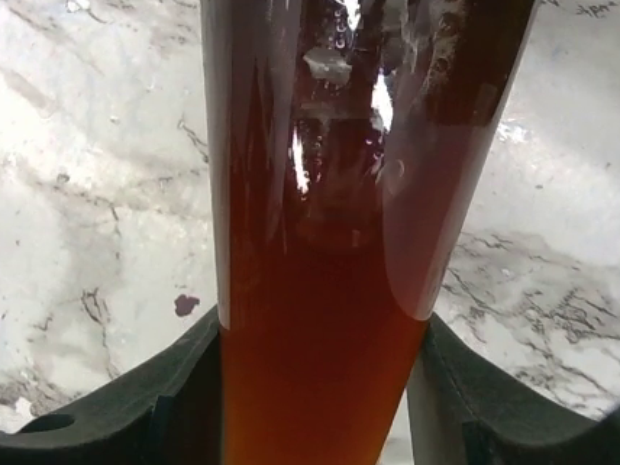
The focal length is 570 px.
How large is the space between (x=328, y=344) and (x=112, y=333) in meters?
0.13

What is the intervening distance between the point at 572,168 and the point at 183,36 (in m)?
0.14

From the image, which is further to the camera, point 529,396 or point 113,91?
point 113,91

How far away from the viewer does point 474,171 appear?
10.2cm

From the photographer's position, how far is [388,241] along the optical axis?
0.321ft

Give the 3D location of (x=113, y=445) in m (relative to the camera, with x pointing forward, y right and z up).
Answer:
(0.066, -0.023, -0.025)

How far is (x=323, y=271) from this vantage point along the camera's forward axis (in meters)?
0.10

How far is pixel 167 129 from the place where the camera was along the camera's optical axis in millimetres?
195

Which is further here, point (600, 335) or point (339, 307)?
point (600, 335)

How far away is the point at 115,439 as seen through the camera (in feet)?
0.22

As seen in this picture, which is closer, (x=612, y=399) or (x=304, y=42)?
(x=304, y=42)

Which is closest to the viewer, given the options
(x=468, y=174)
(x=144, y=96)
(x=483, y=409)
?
(x=483, y=409)

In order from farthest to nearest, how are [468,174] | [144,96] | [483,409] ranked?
[144,96], [468,174], [483,409]

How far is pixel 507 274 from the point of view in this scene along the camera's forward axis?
0.644 feet

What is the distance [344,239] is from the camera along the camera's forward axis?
0.10 m

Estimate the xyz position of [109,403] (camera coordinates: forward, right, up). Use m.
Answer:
(0.085, -0.030, -0.025)

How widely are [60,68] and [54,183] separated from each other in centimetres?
3.8

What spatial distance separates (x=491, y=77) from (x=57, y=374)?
7.56 inches

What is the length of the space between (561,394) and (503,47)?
156 mm

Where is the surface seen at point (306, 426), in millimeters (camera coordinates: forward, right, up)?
(113, -1, -39)

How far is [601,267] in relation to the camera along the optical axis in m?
0.19

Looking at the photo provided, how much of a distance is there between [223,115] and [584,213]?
0.465 feet

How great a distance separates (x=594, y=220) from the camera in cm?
19.0
